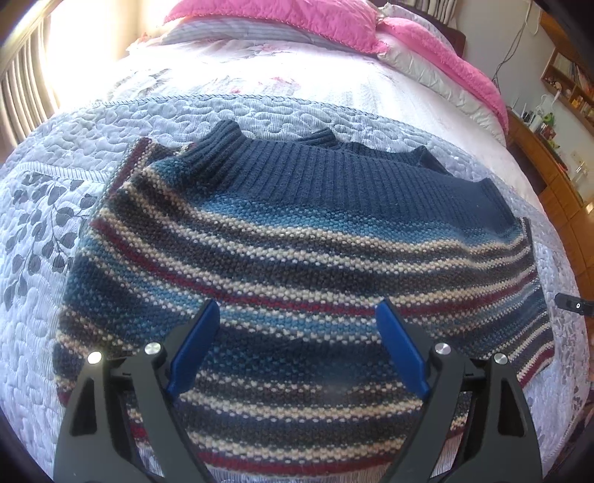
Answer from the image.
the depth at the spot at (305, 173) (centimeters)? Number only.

18.7

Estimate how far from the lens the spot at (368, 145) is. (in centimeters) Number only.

25.7

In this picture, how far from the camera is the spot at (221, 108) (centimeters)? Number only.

24.2

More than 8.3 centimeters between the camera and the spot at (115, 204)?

Yep

